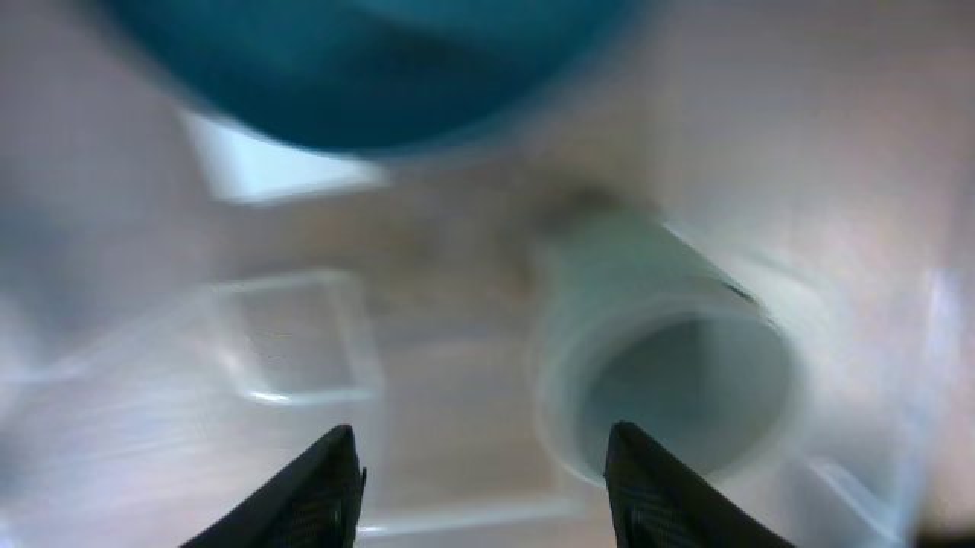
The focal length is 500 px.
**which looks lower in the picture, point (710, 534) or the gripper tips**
Point (710, 534) is lower in the picture.

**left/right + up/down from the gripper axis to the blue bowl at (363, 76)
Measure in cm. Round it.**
To line the gripper up with the blue bowl at (363, 76) in its own frame, it should move 5 centimeters to the left and 6 centimeters up.

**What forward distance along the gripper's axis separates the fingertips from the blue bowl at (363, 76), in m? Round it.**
About 0.13 meters.

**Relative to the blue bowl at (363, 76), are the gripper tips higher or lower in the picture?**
The gripper tips are lower in the picture.

